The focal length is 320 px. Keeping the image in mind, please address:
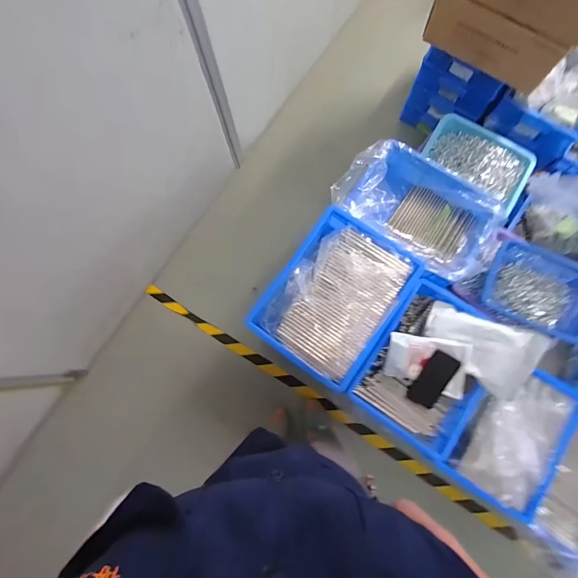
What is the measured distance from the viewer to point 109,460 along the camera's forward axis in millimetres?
1196

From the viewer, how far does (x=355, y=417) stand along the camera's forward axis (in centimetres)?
101.2

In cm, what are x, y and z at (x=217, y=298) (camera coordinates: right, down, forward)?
(-34.7, 4.6, 157.7)

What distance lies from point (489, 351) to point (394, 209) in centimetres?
53.2

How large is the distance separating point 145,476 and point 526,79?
1884 millimetres

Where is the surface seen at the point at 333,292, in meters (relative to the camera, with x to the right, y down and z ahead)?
(0.116, 0.010, 0.856)

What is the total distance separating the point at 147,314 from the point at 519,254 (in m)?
1.356

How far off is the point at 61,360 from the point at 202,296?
1.969ft

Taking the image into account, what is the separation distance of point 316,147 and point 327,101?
21.7 centimetres

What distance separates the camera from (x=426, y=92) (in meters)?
1.336

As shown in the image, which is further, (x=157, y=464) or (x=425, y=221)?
(x=157, y=464)

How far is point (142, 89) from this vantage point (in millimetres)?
895

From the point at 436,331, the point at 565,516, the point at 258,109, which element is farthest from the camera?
the point at 258,109

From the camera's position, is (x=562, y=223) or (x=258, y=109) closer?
(x=562, y=223)

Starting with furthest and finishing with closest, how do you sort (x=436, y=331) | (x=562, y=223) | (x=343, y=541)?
1. (x=562, y=223)
2. (x=436, y=331)
3. (x=343, y=541)

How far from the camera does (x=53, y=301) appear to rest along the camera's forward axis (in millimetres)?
1084

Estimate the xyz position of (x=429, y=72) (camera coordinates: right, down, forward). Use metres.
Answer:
(0.546, -0.840, 1.259)

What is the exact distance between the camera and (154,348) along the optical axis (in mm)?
1339

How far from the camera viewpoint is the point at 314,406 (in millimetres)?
1272

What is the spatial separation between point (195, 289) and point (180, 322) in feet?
0.714

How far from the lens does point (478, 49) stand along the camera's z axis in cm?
105.6

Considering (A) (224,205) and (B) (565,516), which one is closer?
(B) (565,516)

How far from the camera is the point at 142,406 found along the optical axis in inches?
50.59
